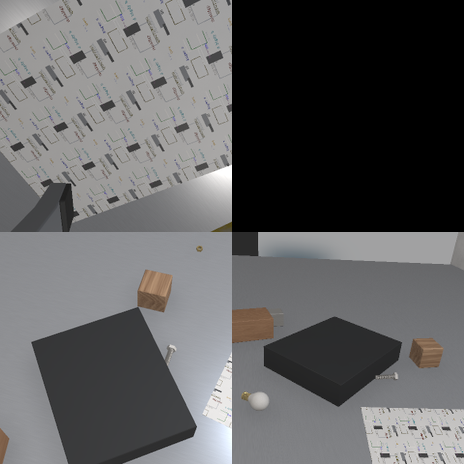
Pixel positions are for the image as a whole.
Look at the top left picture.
Question: Is it pixel (99, 129) or pixel (181, 30) that's closer to the camera?
Answer: Pixel (181, 30)

Question: Estimate how far from the lens pixel (45, 44) is.
Answer: 25.0 centimeters

Question: Estimate how far from the lens pixel (23, 149) is.
Answer: 30.5 centimeters

Question: What's the distance from my viewpoint to pixel (82, 102)?
Answer: 27.4 centimeters

